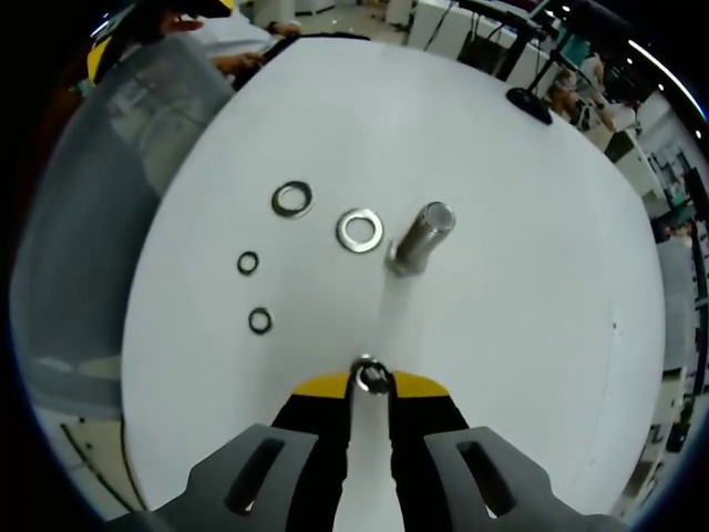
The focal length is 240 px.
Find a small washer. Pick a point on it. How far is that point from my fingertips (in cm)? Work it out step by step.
Where the fingertips would meet: at (369, 378), depth ≈ 12.5 cm
Small washer: at (350, 244), depth ≈ 17.1 cm
Forward = object depth - fingertip depth = 17.1 - 12.5 = 4.6 cm
Right of the fingertips ≈ -1.3 cm
Down from the fingertips ≈ -8.1 cm
Distance = √(forward² + right² + down²) = √(4.6² + (-1.3)² + (-8.1)²) = 9.4 cm
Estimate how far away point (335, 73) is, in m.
0.242
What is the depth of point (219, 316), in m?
0.149
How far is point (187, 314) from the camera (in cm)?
14.7
